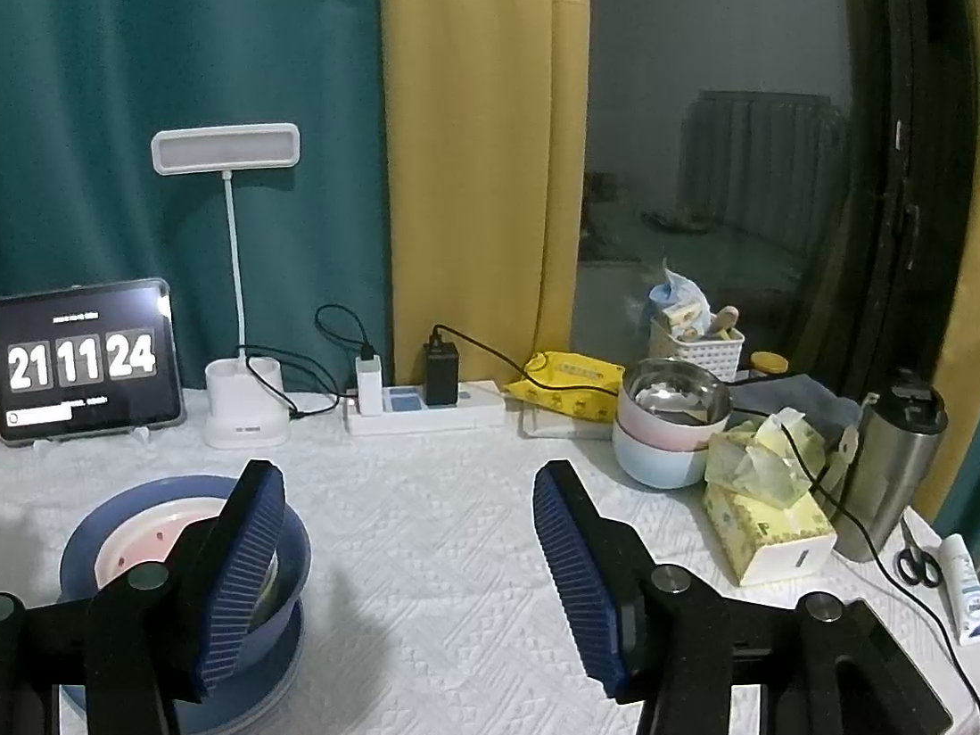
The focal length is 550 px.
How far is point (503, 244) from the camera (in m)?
0.602
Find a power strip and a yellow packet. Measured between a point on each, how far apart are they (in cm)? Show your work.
Power strip: at (477, 404), depth ≈ 63.5 cm
Yellow packet: at (556, 367), depth ≈ 62.8 cm
Gap across the image ≈ 10.3 cm
Depth gap = 63.5 − 62.8 = 0.7 cm
Distance = √(gap across the image² + depth gap²) = √(10.3² + 0.7²) = 10.3 cm
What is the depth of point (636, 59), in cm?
83.5
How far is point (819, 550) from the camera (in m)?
0.334
